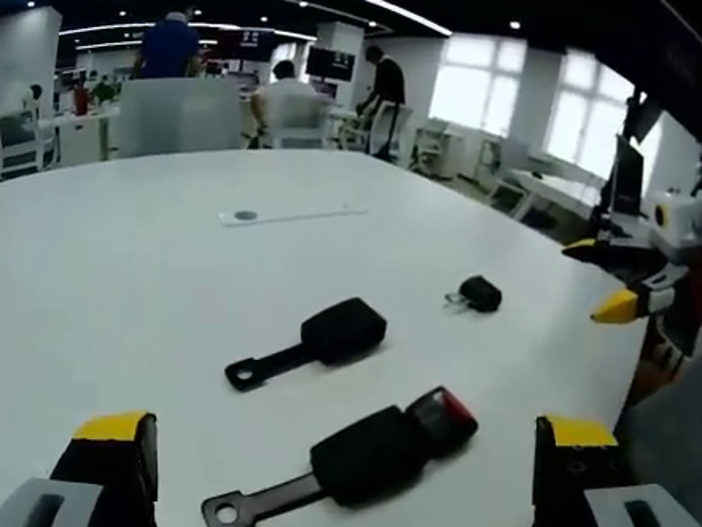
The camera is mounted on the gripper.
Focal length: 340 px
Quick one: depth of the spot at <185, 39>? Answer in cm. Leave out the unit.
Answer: 195
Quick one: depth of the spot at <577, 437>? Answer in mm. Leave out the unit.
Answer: 75
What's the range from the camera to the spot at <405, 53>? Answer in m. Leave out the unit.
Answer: 4.87
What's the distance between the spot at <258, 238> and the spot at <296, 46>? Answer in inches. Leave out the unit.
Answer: 239
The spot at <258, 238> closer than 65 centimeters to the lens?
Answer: Yep
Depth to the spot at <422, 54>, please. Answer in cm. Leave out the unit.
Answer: 460
